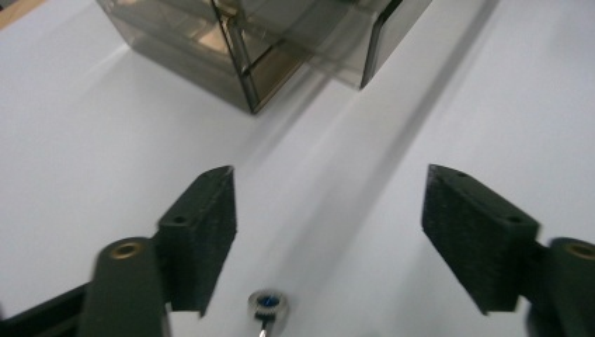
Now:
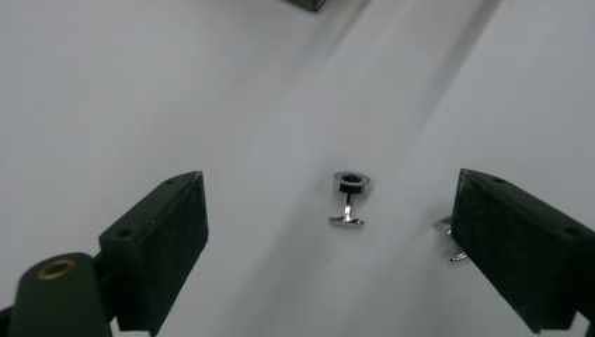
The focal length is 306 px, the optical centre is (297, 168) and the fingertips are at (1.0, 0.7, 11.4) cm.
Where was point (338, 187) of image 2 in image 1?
[251, 313]
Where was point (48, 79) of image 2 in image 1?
out of view
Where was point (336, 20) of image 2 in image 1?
[273, 124]
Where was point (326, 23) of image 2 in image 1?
[264, 125]
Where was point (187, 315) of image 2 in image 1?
out of view
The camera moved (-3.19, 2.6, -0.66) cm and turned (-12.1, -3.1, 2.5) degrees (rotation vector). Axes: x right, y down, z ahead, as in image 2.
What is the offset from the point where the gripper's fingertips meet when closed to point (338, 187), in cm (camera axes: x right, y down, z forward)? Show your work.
In image 1: (251, 313)
Lens distortion: small
Corrected for the turn = (251, 313) rotated by (12.1, 3.1, -2.5) degrees = (275, 241)
Parallax in x = 275 - 338 = -63 px
Pixels from centre = 275 - 297 = -22 px
Depth = (focal length * move right - pixels from centre * move ahead) / parallax = (306 * (-3.19) - (-22) * (-0.66)) / (-63) = (-976.14 - 14.52) / (-63) = -990.66 / (-63) = 15.7 cm
Right of the camera = (x - centre x) * depth / focal length = (338 - 297) * 15.7 / 306 = 2.1 cm
Down from the camera = (y - centre y) * depth / focal length = (187 - 168) * 15.7 / 306 = 1.0 cm
From the fingertips = (right, down, depth) - fingertips = (2.1, 1.0, 15.7) - (1.0, 0.7, 11.4) = (1.1, 0.3, 4.3) cm
Between the fingers? no
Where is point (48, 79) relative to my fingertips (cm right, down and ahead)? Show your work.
In image 1: out of view, so can't triangulate
Estimated depth ~ 21.7 cm
Right of the camera ~ -17.9 cm
Down from the camera ~ -6.4 cm
From the fingertips = (right, down, depth) - fingertips = (-17.9, -6.4, 21.7) - (1.0, 0.7, 11.4) = (-18.9, -7.1, 10.3) cm
Between the fingers? no
